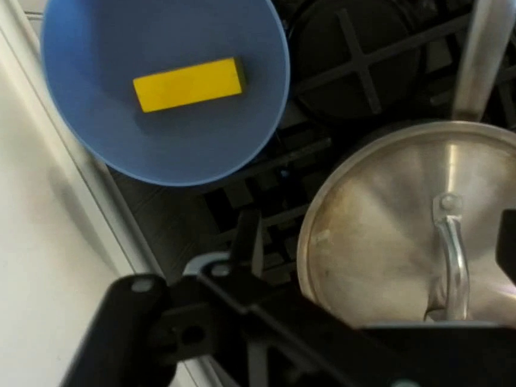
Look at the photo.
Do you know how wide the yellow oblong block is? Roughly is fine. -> 3 cm
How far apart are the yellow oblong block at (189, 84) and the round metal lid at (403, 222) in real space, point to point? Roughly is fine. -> 19 cm
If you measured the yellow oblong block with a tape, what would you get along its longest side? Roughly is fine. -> 8 cm
